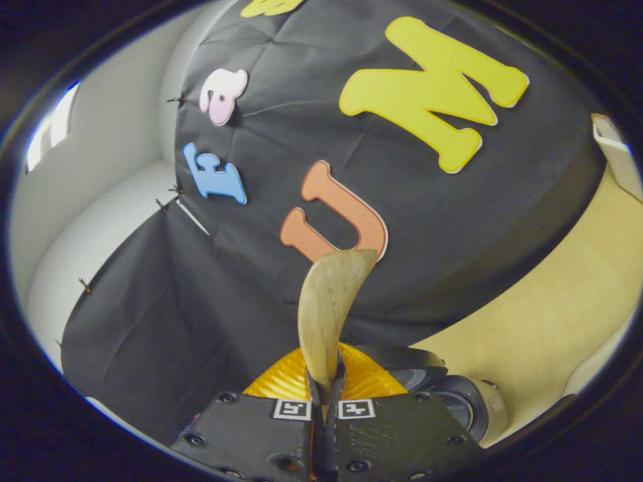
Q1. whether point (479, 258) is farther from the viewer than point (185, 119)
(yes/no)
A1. No

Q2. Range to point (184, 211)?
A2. About 0.94 meters.

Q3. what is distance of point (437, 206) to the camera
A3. Looks like 0.47 meters.

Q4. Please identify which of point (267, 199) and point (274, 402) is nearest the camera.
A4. Pretty sure it's point (274, 402).

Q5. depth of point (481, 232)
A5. Estimated at 0.44 meters.

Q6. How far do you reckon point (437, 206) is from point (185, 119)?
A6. Just about 0.92 meters.

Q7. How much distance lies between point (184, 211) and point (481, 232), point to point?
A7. My estimate is 1.19 meters.

